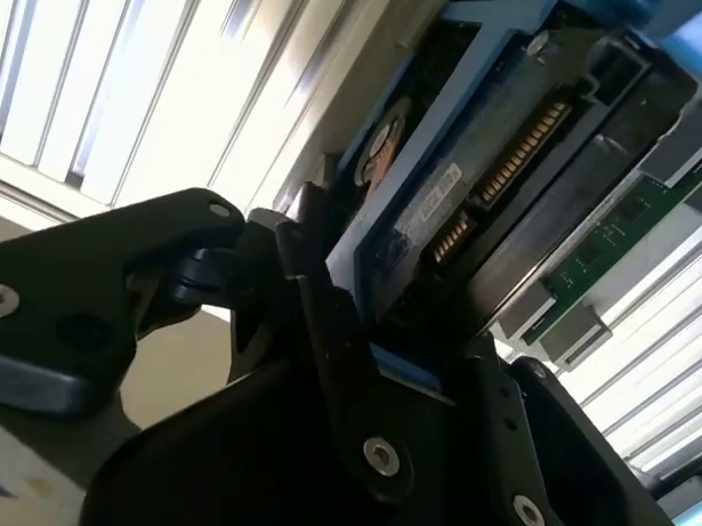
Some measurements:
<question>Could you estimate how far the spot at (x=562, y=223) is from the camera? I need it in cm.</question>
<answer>8.8</answer>
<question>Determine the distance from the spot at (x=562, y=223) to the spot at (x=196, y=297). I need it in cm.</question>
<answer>7.8</answer>
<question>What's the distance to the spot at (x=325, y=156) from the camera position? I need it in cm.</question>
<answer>21.7</answer>
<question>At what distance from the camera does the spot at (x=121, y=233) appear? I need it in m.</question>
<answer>0.086</answer>
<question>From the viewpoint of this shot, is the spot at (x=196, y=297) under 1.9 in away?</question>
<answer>No</answer>
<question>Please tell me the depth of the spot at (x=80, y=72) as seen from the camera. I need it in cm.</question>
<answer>20.8</answer>
